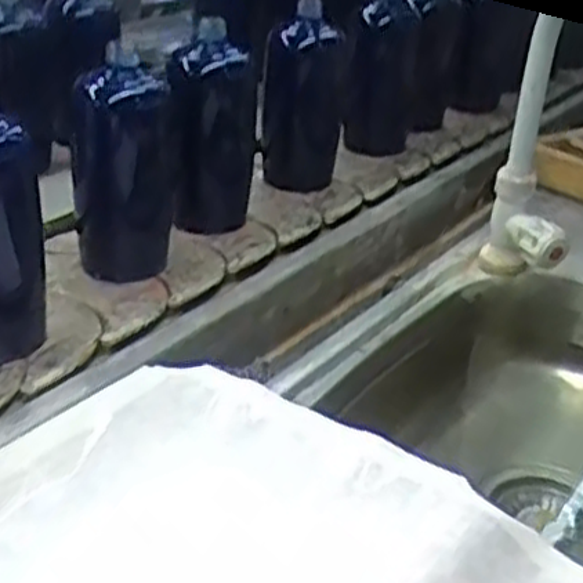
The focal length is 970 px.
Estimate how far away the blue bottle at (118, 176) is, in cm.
82.5
